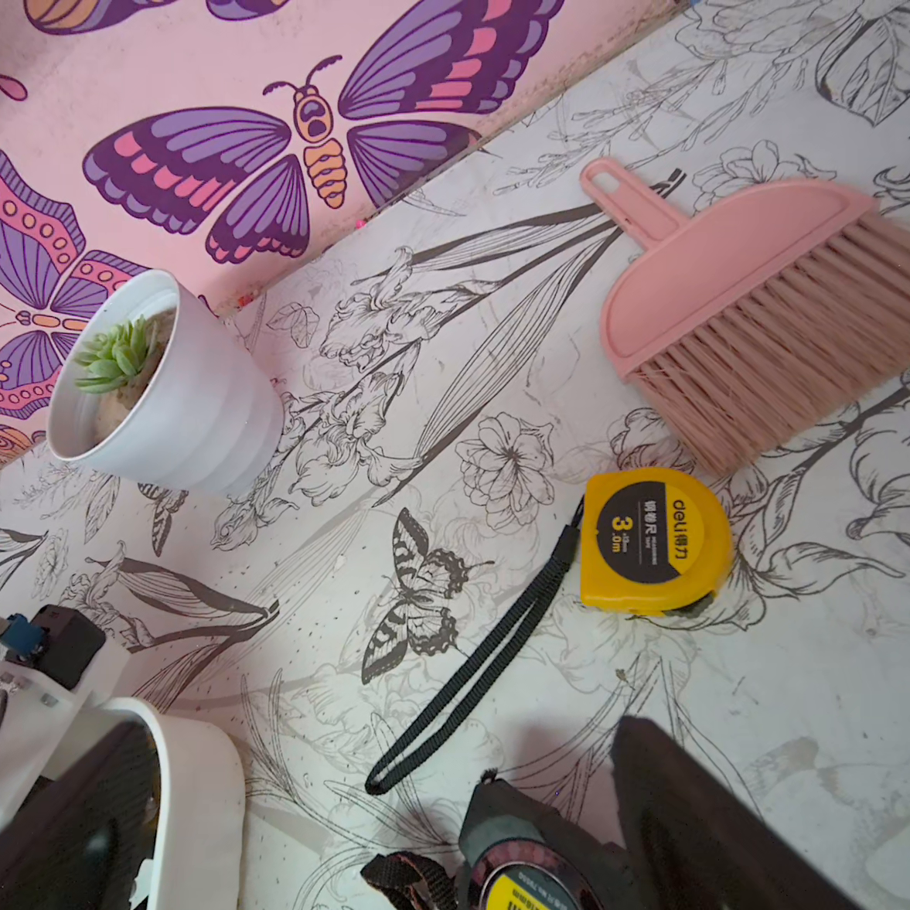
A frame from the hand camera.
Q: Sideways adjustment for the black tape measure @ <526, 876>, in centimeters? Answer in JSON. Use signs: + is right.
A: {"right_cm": 5.0}
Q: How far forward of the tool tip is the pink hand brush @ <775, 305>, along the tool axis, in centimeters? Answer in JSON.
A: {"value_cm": 17.2}
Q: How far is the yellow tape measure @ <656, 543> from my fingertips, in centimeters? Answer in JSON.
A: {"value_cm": 15.5}
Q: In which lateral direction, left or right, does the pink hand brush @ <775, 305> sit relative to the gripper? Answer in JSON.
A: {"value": "right"}
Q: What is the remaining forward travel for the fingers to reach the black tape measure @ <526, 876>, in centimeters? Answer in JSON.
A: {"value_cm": 3.8}
